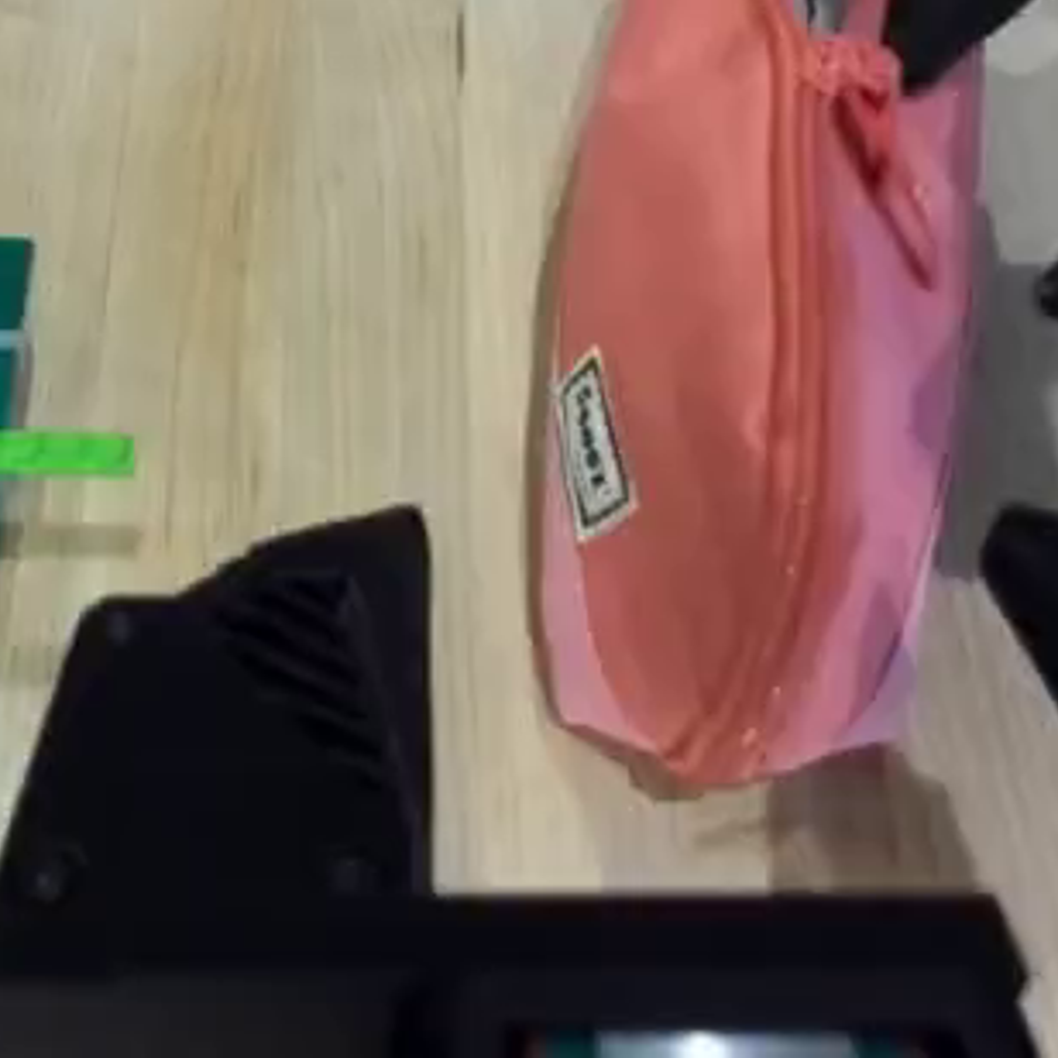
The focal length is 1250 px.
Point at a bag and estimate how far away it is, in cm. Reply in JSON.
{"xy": [760, 307], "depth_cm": 22.6}
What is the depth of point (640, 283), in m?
0.259
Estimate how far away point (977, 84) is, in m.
0.305
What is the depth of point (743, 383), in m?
0.223
